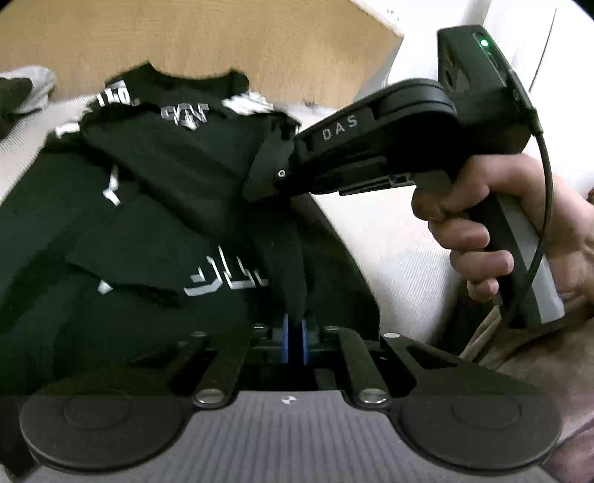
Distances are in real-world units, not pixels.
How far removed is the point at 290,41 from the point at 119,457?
2.400 ft

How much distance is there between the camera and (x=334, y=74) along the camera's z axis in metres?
0.63

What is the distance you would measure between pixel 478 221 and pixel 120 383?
198 mm

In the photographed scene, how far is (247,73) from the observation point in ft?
1.73

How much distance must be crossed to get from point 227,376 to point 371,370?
0.132ft

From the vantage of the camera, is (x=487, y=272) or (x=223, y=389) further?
(x=487, y=272)

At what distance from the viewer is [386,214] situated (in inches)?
13.87

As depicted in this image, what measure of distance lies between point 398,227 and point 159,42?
0.57 m

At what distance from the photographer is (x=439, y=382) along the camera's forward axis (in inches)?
2.50

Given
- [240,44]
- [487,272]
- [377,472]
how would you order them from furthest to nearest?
[240,44] → [487,272] → [377,472]

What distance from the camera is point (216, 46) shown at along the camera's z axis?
456 mm

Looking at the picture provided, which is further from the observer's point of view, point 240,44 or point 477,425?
point 240,44

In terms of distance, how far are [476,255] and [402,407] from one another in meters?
0.14

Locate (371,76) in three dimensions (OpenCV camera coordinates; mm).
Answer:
(230, -525, 680)

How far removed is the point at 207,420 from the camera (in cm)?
5.3

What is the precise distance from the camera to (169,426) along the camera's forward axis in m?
0.05

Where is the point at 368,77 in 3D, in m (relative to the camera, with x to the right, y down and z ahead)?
(0.218, -0.518, 0.676)

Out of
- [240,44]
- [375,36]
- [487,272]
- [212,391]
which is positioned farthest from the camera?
[375,36]

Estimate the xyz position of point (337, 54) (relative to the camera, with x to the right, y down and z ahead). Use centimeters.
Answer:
(11.6, -52.8, 59.3)

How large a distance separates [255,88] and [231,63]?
86 millimetres

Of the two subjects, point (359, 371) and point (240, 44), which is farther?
point (240, 44)

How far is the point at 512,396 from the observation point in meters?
0.05

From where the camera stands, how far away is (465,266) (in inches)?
6.16
